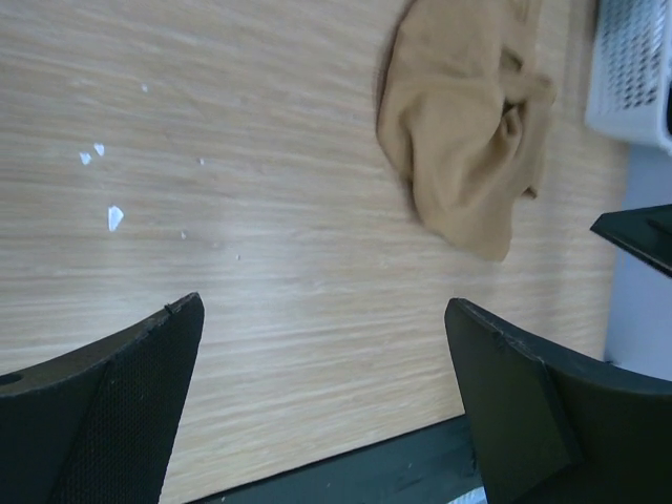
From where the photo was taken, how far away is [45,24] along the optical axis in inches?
9.58

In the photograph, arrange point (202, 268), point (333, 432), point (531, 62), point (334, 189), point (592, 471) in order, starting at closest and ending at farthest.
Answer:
point (592, 471) → point (202, 268) → point (334, 189) → point (333, 432) → point (531, 62)

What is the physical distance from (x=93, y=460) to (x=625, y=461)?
0.093 metres

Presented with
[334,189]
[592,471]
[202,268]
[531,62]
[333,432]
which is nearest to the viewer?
[592,471]

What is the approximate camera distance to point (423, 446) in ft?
1.535

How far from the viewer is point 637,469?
0.061 meters

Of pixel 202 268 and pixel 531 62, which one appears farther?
pixel 531 62

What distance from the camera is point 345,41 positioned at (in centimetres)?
35.9

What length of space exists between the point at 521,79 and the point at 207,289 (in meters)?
0.442

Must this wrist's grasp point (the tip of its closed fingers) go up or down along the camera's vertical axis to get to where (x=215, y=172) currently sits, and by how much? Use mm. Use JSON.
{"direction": "up", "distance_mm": 80}

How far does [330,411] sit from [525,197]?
1.191 feet

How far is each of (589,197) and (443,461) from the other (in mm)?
443

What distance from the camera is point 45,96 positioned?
24.7 cm

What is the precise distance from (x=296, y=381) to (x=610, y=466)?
323 mm

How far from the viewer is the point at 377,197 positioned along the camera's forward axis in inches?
15.64

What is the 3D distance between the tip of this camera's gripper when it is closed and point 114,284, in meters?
0.196

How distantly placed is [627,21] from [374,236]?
18.25 inches

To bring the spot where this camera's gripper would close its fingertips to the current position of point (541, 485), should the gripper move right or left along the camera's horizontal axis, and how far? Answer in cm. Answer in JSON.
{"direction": "right", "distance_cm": 4.6}

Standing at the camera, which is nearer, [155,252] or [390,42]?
[155,252]

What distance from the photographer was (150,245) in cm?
28.9

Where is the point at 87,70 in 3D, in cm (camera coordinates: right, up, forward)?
(-15.8, 11.6, 25.7)

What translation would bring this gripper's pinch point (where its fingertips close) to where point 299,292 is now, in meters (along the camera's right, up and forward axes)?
(-0.029, -0.015, 0.211)

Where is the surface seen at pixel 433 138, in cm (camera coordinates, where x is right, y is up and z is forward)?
(9.6, 11.6, 41.1)

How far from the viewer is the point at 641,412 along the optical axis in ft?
0.189

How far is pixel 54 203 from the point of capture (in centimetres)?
25.5

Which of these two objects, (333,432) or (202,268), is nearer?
(202,268)

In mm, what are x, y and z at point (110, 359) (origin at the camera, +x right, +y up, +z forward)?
(-48, -22, 87)
